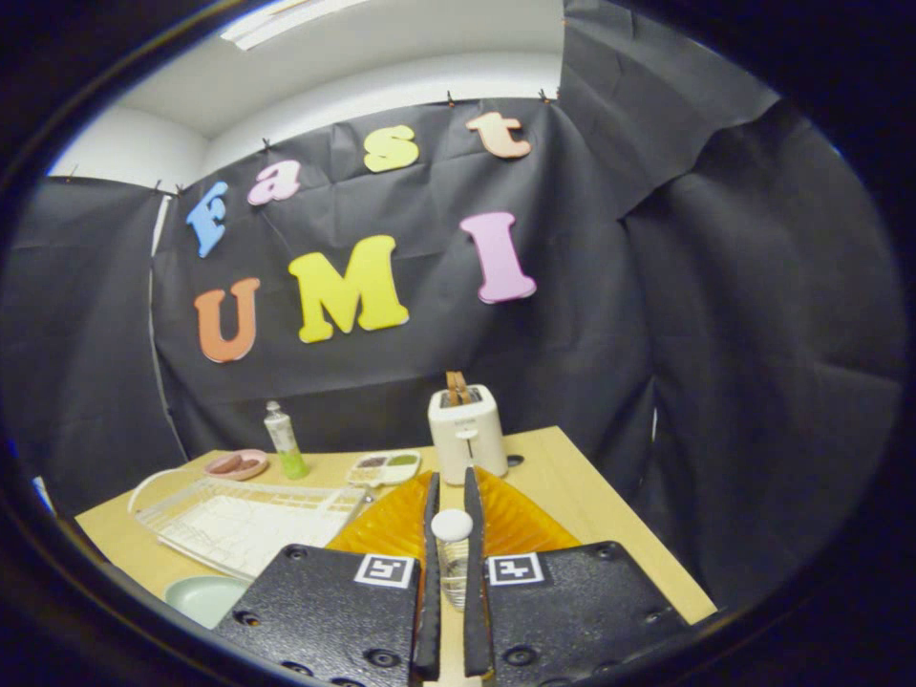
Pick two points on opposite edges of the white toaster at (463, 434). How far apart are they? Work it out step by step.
True size: about 11.9 cm
Edge pixels: (432, 441), (500, 426)
Size in pixels = sqrt((500 - 432)^2 + (441 - 426)^2) = 70 px
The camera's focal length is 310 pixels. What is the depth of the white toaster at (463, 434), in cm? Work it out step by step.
Depth = focal length * true size / size in pixels = 310 * 11.9 / 70 = 52.7 cm
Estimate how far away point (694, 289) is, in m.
0.528
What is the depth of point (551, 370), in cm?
78.9
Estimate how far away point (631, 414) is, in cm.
78.5
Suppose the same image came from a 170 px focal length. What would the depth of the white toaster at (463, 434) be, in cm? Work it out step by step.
Depth = focal length * true size / size in pixels = 170 * 11.9 / 70 = 28.9 cm
